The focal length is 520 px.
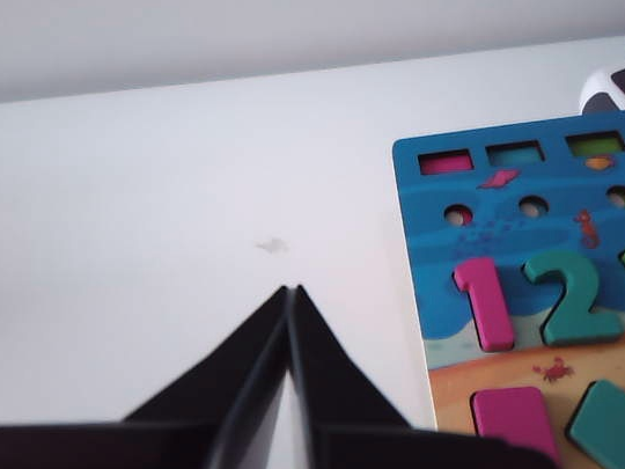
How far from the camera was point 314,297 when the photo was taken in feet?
0.94

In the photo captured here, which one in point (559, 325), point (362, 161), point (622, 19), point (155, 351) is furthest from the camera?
point (622, 19)

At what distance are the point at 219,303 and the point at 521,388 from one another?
163 millimetres

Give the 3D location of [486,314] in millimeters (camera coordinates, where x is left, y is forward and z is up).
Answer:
(-69, 209, -32)

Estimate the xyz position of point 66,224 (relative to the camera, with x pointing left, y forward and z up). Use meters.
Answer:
(0.173, 0.373, 0.007)

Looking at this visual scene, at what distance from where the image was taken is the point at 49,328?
298 millimetres

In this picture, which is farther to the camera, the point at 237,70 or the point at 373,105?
the point at 237,70

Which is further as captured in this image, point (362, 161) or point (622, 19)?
point (622, 19)

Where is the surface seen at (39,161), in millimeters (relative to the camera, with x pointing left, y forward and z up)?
(235, 457, 63)

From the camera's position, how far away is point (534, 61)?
1.611 feet

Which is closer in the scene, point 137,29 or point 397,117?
point 397,117

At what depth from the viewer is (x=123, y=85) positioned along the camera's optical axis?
589 millimetres

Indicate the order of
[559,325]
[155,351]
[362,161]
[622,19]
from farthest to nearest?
[622,19] > [362,161] > [155,351] > [559,325]

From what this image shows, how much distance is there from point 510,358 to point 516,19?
0.44m

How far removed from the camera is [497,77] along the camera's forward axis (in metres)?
0.48

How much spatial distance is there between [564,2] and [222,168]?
382 mm

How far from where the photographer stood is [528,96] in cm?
43.8

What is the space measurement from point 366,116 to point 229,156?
4.77 inches

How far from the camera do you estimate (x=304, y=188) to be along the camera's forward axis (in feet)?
1.21

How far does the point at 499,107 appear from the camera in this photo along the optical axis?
0.43 m

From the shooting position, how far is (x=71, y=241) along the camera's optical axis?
0.36 meters

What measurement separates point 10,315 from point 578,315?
0.30 meters

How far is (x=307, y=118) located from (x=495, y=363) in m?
0.30
